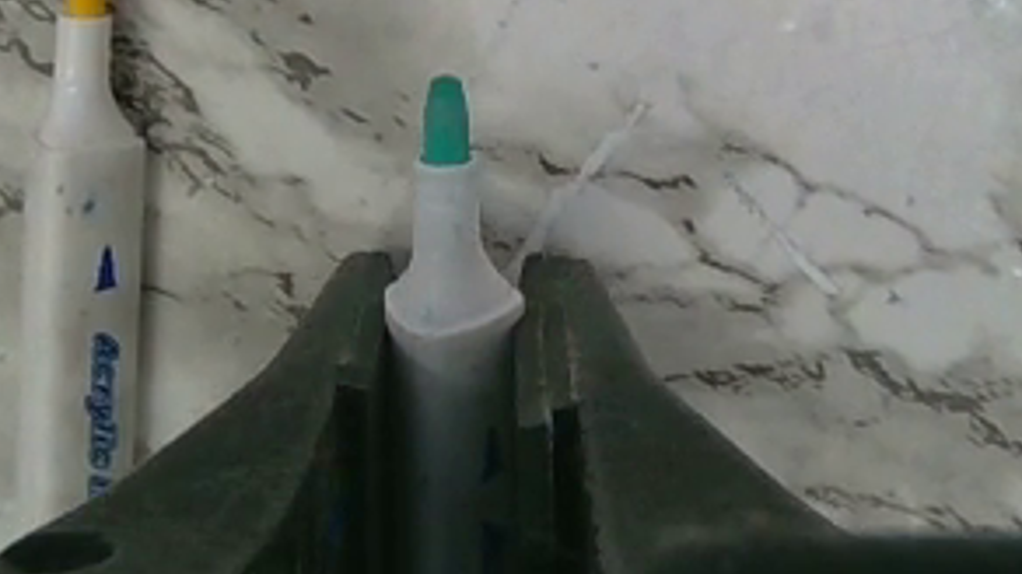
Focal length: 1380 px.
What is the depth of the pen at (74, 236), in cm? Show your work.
Actual span ≈ 1.2 cm
Endpoints: (24, 235), (140, 238)
Span in pixels = √((140 - 24)² + (238 - 235)²) = 116 px
Distance from the camera = focal length · actual span / span in pixels = 1380 · 1.2 / 116 = 14.3 cm
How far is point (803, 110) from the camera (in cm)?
14.8
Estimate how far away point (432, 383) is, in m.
0.120
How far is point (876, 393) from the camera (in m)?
0.154
